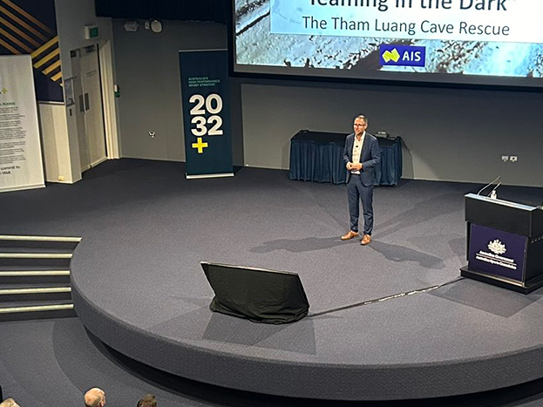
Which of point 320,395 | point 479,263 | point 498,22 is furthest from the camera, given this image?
point 498,22

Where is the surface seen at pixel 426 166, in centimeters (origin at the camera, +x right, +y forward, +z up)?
(238, 1341, 56)

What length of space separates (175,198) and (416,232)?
11.9 ft

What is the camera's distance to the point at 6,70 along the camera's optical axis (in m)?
13.0

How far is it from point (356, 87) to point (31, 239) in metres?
5.26

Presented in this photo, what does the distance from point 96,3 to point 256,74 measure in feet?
9.10

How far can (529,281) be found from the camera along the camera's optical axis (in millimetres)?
9146

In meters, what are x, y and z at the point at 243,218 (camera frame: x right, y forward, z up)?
(-0.36, 11.78, -0.20)

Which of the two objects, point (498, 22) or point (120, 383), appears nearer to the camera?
point (120, 383)

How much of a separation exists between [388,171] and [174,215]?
329 cm

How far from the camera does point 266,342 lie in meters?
8.31

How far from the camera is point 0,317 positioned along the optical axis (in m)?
10.5

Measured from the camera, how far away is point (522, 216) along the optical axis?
8.79m

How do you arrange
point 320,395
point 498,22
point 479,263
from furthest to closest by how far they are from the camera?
point 498,22, point 479,263, point 320,395

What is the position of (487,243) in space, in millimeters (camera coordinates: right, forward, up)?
(2333, 9389, -434)

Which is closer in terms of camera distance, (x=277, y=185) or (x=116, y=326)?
(x=116, y=326)

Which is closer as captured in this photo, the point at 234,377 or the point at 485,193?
the point at 234,377

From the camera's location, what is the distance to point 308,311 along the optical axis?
8.76 metres

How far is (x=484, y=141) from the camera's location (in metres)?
13.1

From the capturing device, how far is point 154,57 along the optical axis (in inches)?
568

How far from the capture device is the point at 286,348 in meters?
8.16

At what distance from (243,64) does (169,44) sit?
4.95 feet

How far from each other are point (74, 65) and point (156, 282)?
5092 mm
